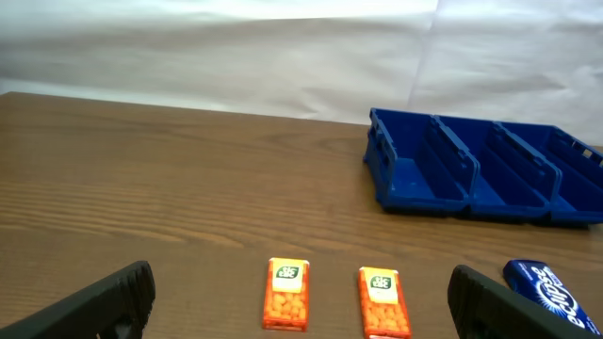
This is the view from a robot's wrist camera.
[request] When the blue packet located at x=532, y=281 is dragged toward the photo's centre, which side of it trails, left or right?
[reply] right
[request] If the camera had to face the blue packet located at x=532, y=281 squarely, which way would it rotate, left or right?
[reply] right
